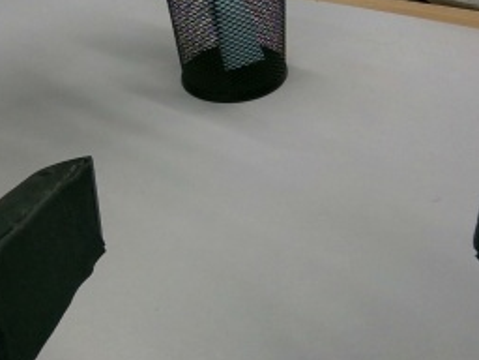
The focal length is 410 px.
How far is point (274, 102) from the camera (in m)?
0.288
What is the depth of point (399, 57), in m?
0.326
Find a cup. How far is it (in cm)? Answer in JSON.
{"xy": [266, 25], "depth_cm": 26.8}
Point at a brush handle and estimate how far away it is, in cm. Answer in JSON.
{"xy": [234, 17], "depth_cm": 25.6}
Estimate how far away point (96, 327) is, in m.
0.166
